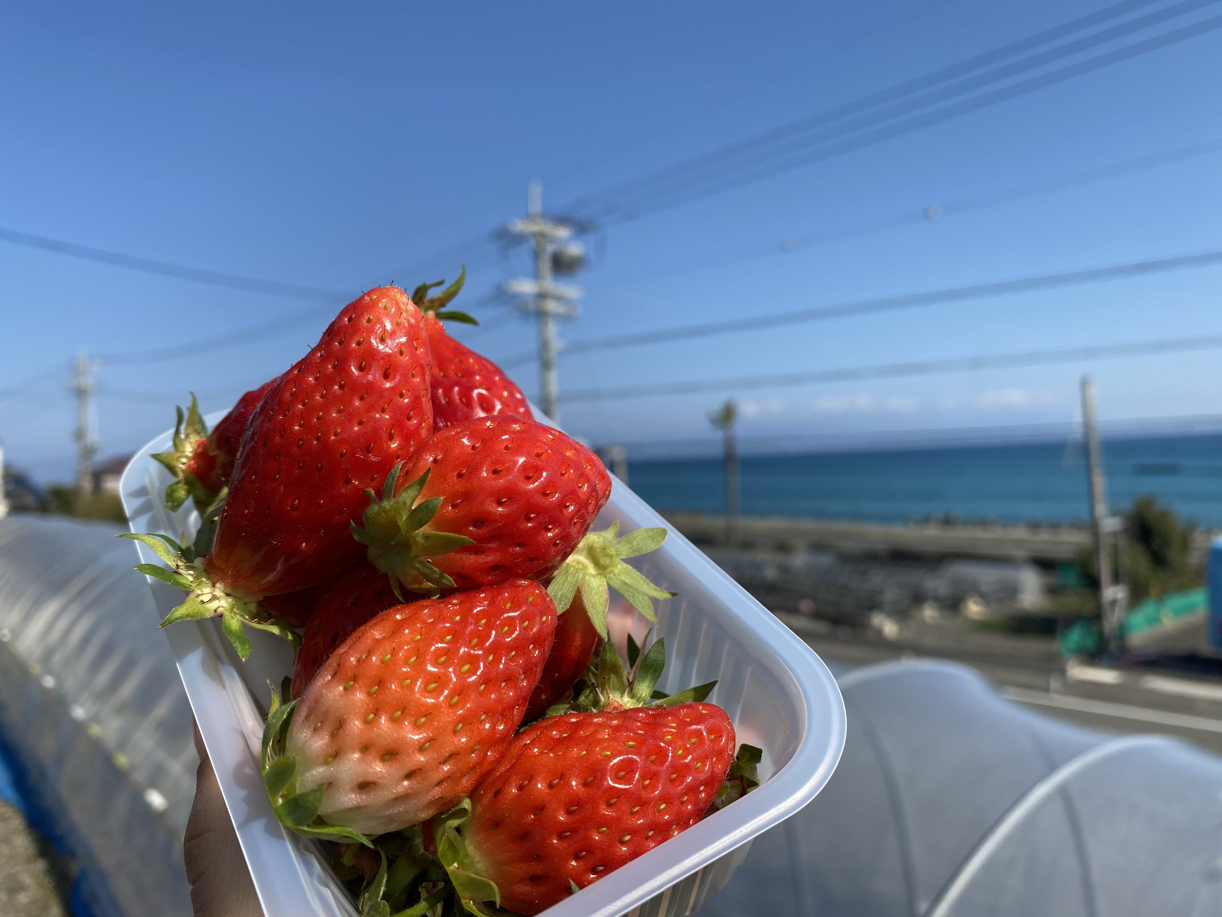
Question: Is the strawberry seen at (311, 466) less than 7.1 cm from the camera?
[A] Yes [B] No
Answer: [B] No

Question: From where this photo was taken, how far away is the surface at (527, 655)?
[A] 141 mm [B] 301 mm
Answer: [A] 141 mm

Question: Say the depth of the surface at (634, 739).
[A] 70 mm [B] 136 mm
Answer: [B] 136 mm

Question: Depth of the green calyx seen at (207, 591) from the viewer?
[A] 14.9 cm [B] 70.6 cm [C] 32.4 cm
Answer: [A] 14.9 cm

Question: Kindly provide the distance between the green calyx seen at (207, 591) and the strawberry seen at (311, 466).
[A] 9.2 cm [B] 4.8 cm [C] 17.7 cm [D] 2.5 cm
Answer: [D] 2.5 cm

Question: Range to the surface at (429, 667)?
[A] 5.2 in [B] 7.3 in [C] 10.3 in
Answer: [A] 5.2 in

